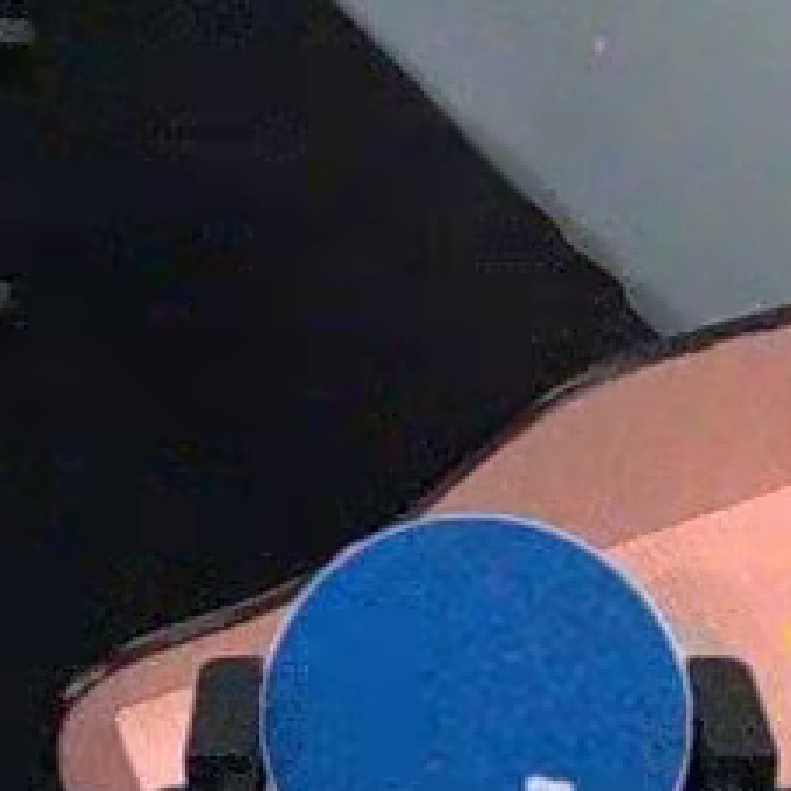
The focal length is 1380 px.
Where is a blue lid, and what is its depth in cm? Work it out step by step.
Position in the image: (477, 701)
Edges: (264, 721), (687, 721)
Size in pixels = 687 - 264 = 423 px
Real size: about 4.6 cm
Distance from the camera = focal length * real size / size in pixels = 1380 * 4.6 / 423 = 15.0 cm
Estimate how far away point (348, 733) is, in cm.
14.9
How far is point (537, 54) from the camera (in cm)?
54.7
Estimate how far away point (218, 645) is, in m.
0.265
